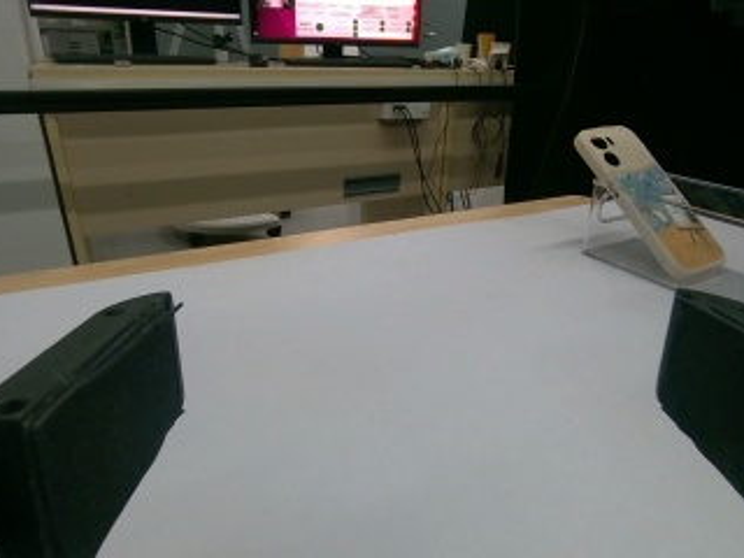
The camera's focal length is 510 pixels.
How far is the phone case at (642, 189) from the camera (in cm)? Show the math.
Actual size ≈ 16.8 cm
Endpoints: (597, 128), (703, 273)
Apparent size = √((703 − 597)² + (273 − 128)²) = 180 px
Distance from the camera = focal length × actual size / apparent size = 510 × 16.8 / 180 = 47.6 cm
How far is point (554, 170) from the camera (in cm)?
143.9
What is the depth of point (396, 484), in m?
0.227
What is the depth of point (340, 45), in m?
1.802
